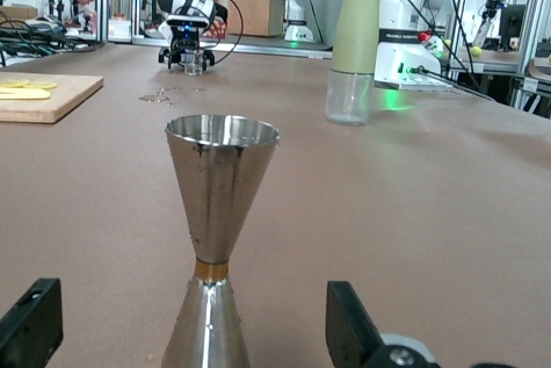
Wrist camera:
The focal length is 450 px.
Question: What's the planar correction from the current tool axis to the jigger in centimetres? No need to be exact.
Answer: right by 1, then up by 5

